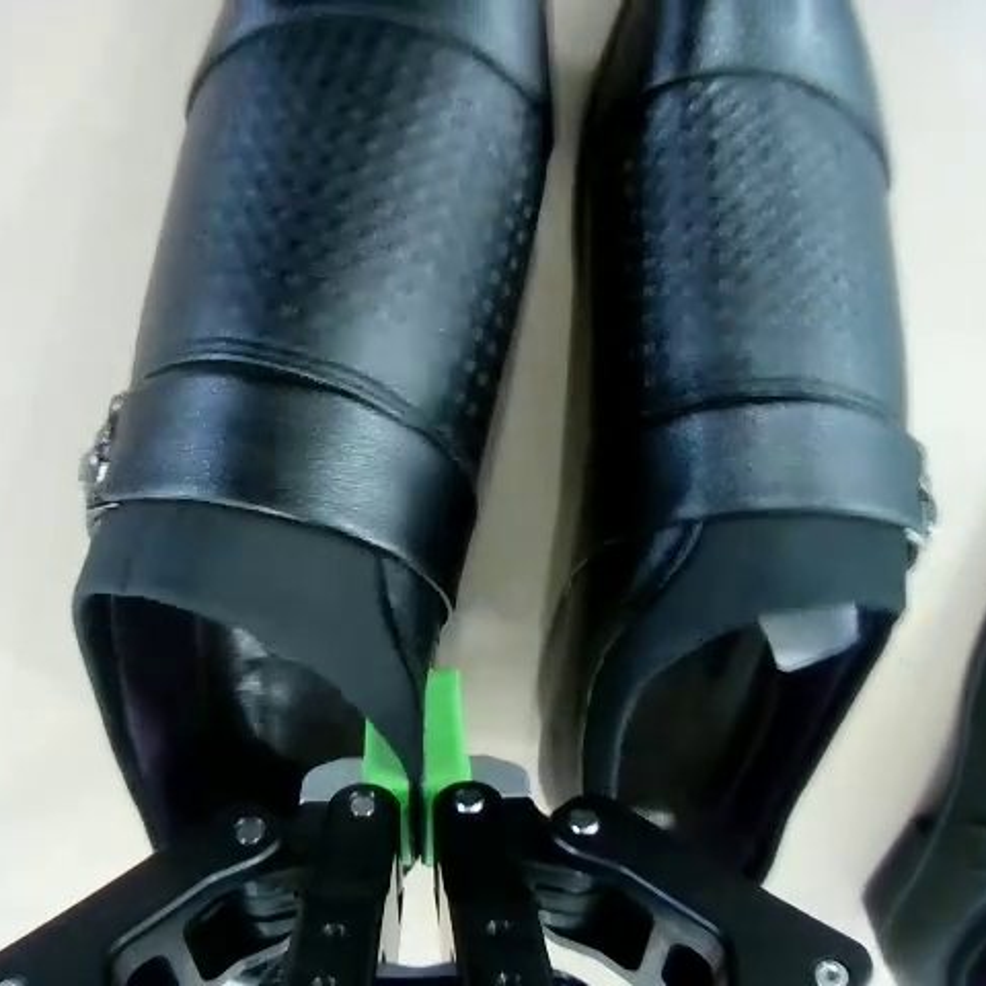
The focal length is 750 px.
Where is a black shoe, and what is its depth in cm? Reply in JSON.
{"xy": [286, 461], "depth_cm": 10.7}
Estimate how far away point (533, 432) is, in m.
0.209
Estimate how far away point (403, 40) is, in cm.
12.5
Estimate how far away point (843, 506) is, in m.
0.119
